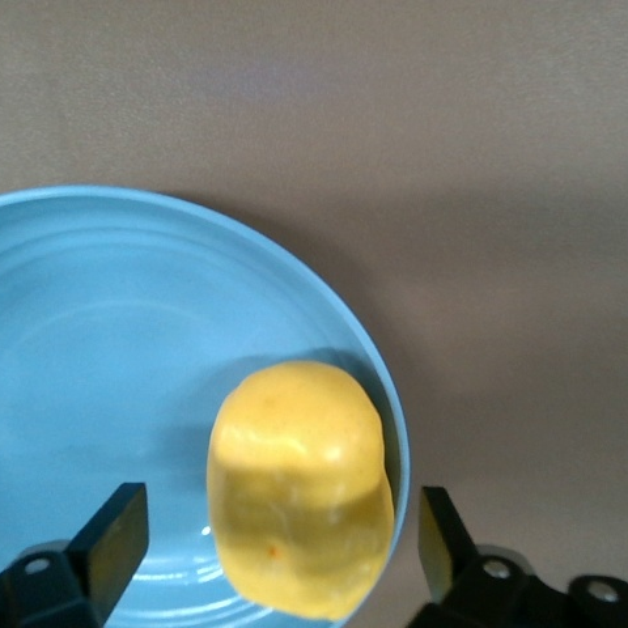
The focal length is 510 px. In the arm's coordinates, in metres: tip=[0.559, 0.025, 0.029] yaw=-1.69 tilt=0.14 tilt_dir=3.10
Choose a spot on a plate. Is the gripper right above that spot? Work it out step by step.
Plate: at (84, 323)
Spot straight below the gripper: (287, 500)
Offset right in the image ≈ -0.071 m
Offset up in the image ≈ 0.053 m
Image right, in the arm's axes = (cos(yaw), sin(yaw)) = (cos(-1.69), sin(-1.69)) = (-0.119, -0.993)
Image up, in the arm's axes = (-sin(yaw), cos(yaw)) = (0.993, -0.119)
Move = offset right · image right + offset up · image up = -0.071 · (-0.119, -0.993) + 0.053 · (0.993, -0.119) = (0.061, 0.064) m
Target = tip + move = (0.559, 0.025) + (0.061, 0.064) = (0.620, 0.089) m
Distance to move = √(0.061² + 0.064²) = 0.088 m
Lined up (within 0.02 m)? 0.088 ≥ 0.02, so no
